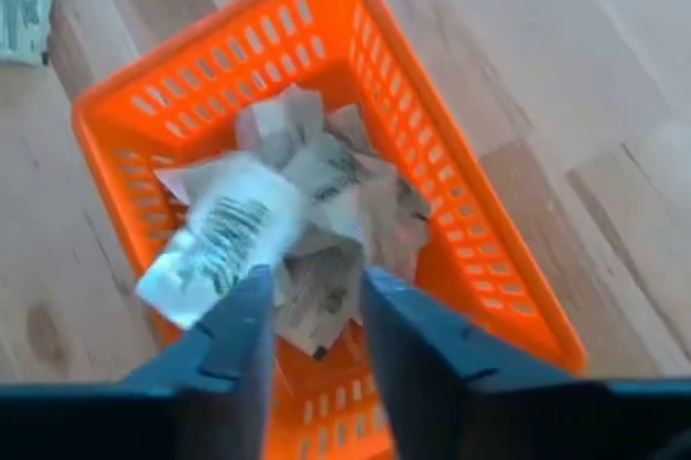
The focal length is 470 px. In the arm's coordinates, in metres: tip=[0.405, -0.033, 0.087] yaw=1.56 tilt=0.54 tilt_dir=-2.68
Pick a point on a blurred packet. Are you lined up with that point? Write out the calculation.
Blurred packet: at (221, 237)
Going straight down, the gripper lands at: (361, 272)
Error right in the picture ≈ -0.041 m
Error up in the picture ≈ 0.013 m
Picture right, in the arm's axes = (cos(yaw), sin(yaw)) = (cos(1.56), sin(1.56)) = (0.011, 1.000)
Picture up, in the arm's axes = (-sin(yaw), cos(yaw)) = (-1.000, 0.011)
Move = error right * picture right + error up * picture up = -0.041 * (0.011, 1.000) + 0.013 * (-1.000, 0.011) = (-0.013, -0.041) m
Goal = tip + move = (0.405, -0.033) + (-0.013, -0.041) = (0.392, -0.074) m
Length of the move = sqrt((-0.013)^2 + (-0.041)^2) = 0.043 m
Lined up (within 0.02 m)? 0.043 >= 0.02, so no
